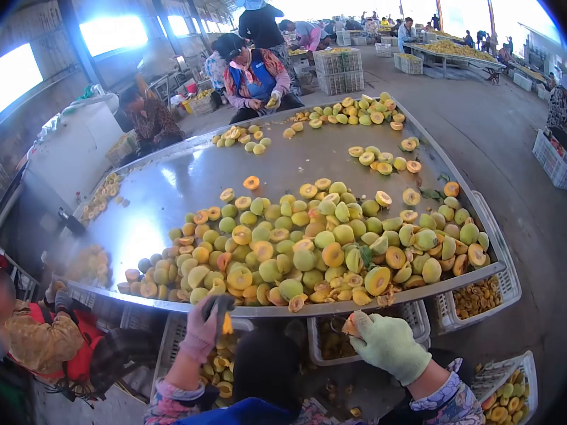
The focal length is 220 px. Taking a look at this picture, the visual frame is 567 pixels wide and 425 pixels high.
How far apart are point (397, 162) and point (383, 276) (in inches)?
18.99

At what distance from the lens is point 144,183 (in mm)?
1199

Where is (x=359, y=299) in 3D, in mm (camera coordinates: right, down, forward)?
(162, 183, 412)

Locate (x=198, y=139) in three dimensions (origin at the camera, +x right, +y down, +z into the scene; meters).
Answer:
(-0.535, -0.464, 1.249)

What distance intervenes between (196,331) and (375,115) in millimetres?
1070

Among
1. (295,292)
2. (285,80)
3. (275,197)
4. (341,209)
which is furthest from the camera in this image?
(285,80)

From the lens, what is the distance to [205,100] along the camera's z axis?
2.837 metres

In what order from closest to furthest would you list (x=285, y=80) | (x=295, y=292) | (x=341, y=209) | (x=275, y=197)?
(x=295, y=292) < (x=341, y=209) < (x=275, y=197) < (x=285, y=80)

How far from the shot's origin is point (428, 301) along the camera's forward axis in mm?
676

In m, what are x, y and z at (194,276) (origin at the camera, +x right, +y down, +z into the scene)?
(-0.240, 0.173, 0.536)

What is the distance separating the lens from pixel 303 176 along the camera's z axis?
0.794 m

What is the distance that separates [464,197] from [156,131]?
199.7cm

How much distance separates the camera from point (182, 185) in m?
1.341

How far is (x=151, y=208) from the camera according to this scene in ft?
3.499

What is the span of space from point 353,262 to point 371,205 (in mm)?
235

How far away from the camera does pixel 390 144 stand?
2.660ft

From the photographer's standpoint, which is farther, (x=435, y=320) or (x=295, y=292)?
(x=435, y=320)

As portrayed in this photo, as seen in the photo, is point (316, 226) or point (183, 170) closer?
point (316, 226)

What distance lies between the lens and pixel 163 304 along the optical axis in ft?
1.751

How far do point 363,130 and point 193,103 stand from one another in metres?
2.883

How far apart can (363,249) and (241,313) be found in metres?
0.317

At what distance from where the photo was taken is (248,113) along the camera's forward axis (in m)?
1.332
